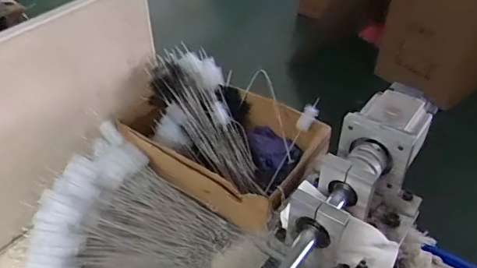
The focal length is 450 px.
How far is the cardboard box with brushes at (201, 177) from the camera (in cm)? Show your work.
Endpoints: (132, 107), (283, 202)
Real size ≈ 27.1 cm
Size in the image = √((283 - 132)² + (202 - 107)²) = 178 px
Depth = focal length × real size / size in the image = 450 × 27.1 / 178 = 68.5 cm
